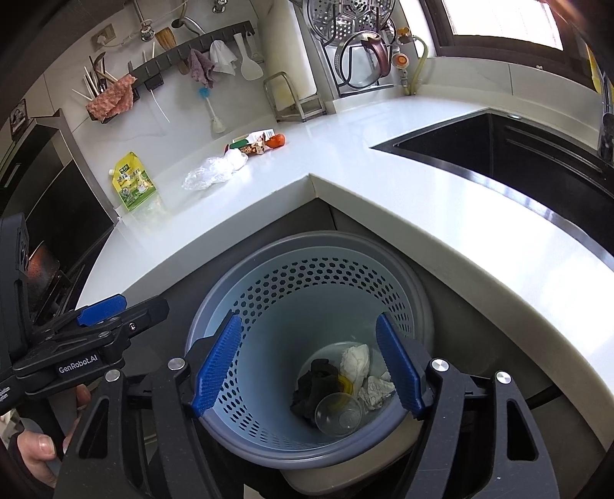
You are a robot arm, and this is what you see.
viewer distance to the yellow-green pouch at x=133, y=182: 59.9 cm
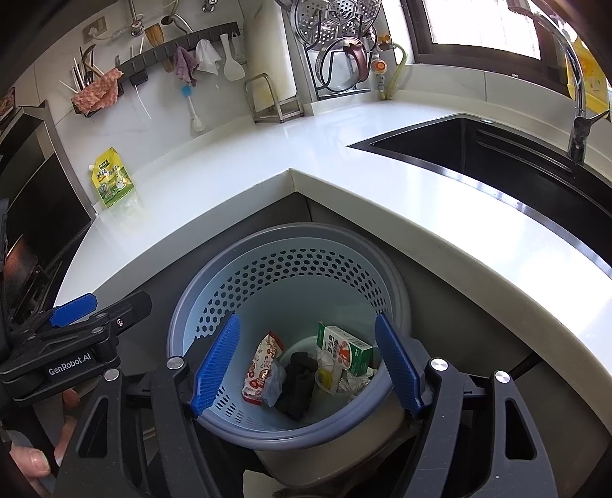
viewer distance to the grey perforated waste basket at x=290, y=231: 31.4 cm
